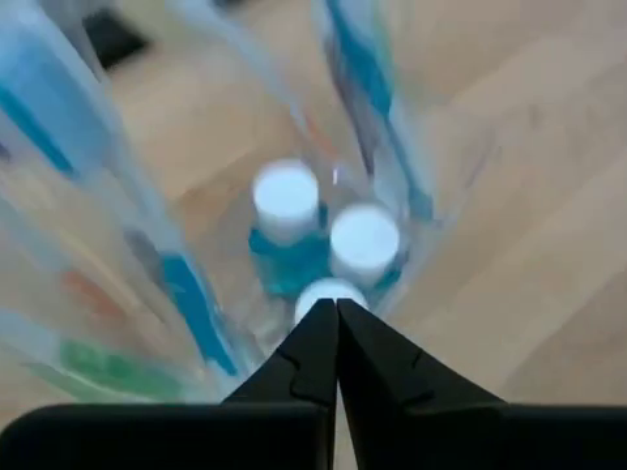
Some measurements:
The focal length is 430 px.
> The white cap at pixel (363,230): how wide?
2.2 cm, roughly.
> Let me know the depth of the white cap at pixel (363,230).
That's 13.4 cm.
